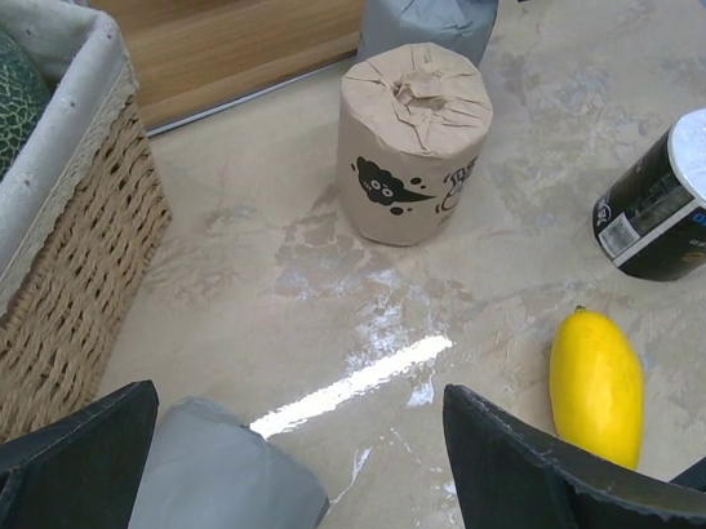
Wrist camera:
[request] Horizontally in the camera view, the space between the tan printed roll and the yellow mango lies on which side of the tan printed roll, right or left?
[reply] right
[request] After rotating the image a quarter turn to the left, would the yellow mango sit below or above the tan printed roll?
[reply] above
